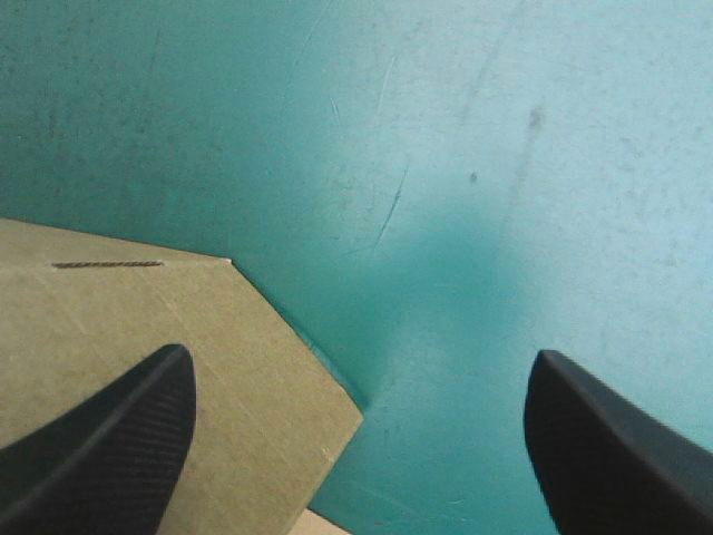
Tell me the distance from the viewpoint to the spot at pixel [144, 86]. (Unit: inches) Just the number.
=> 11.3
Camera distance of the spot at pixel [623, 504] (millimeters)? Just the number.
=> 83
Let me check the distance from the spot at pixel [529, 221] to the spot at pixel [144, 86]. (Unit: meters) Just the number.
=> 0.206
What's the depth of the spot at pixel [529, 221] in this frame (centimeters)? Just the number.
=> 25.4
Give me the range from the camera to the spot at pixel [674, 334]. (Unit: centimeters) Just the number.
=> 24.5
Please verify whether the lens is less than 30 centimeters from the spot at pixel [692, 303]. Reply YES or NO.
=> YES
